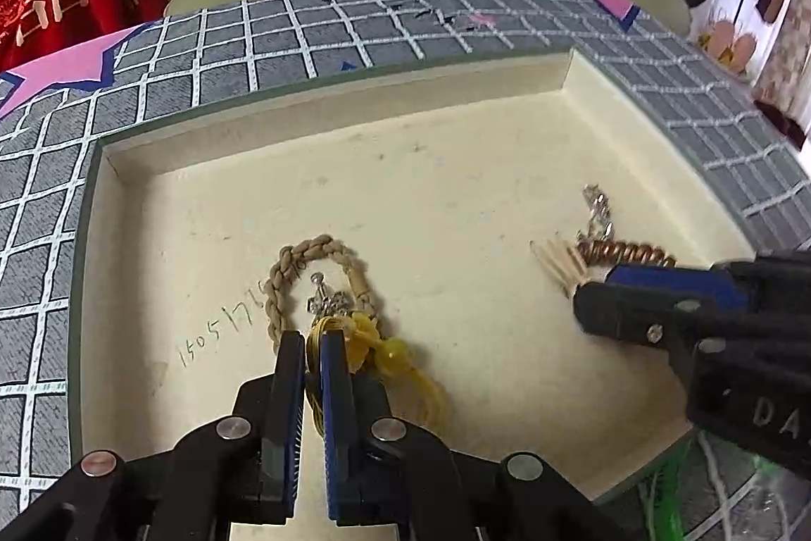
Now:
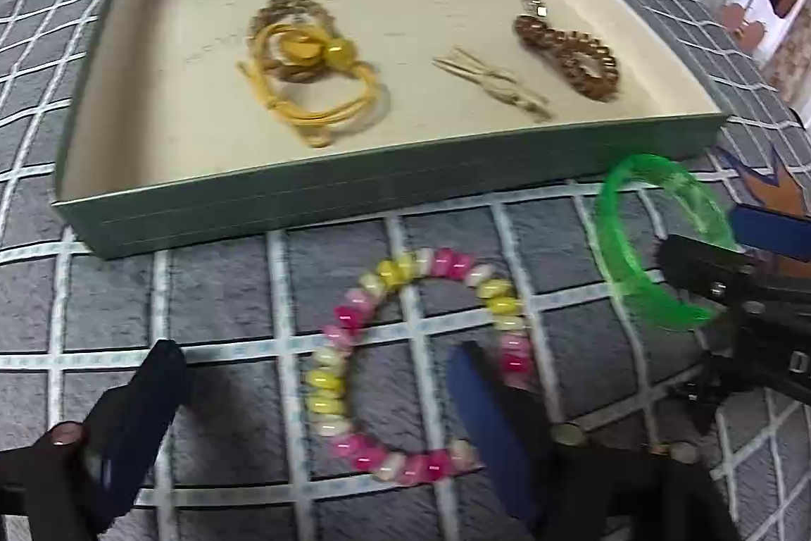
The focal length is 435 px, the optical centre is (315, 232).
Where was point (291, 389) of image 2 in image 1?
out of view
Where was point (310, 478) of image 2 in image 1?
out of view
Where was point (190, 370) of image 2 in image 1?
out of view
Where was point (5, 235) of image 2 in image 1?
out of view
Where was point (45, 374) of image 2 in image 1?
out of view
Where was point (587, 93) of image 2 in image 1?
hidden
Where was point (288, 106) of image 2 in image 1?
hidden
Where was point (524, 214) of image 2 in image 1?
hidden
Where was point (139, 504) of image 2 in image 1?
out of view
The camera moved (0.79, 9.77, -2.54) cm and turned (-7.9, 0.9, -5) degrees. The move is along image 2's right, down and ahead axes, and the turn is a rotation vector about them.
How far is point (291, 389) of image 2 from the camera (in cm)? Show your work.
Match in image 1: out of view, so can't triangulate
Depth by eye ≈ 11.7 cm
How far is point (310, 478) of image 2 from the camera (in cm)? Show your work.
Match in image 1: out of view, so can't triangulate
Depth by eye ≈ 10.4 cm
